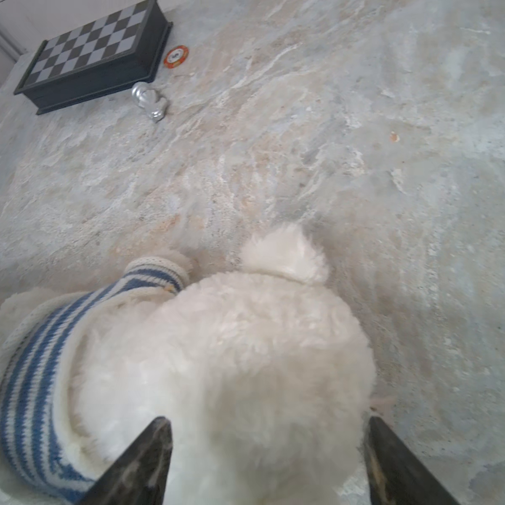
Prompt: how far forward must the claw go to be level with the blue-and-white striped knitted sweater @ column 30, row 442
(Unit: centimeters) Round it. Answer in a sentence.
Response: Projected onto the approach axis, the distance from the fingertips to the blue-and-white striped knitted sweater @ column 30, row 442 comes to 4 cm.

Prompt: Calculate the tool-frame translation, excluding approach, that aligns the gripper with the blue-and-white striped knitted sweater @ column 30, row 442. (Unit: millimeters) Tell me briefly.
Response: Shift 121 mm to the left and 56 mm down.

